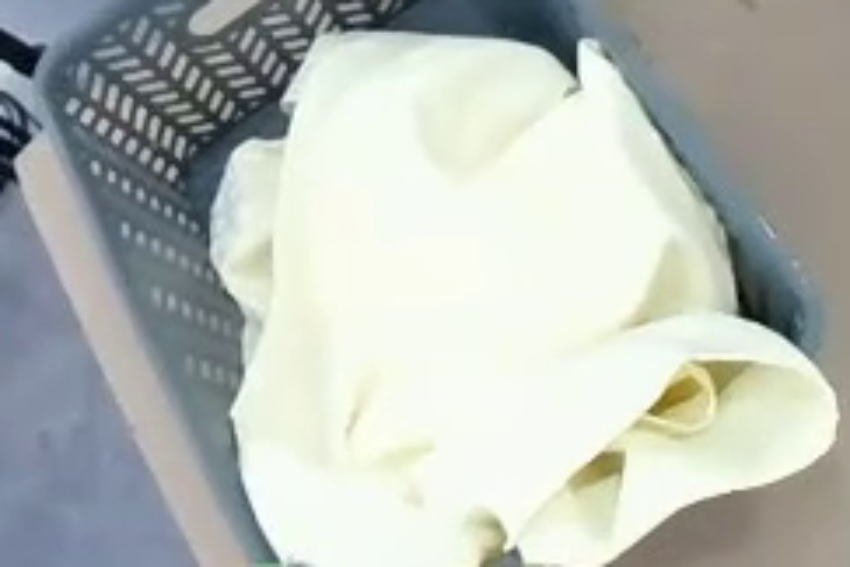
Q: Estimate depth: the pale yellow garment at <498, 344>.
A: roughly 467 millimeters
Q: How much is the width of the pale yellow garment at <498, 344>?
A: roughly 209 millimeters
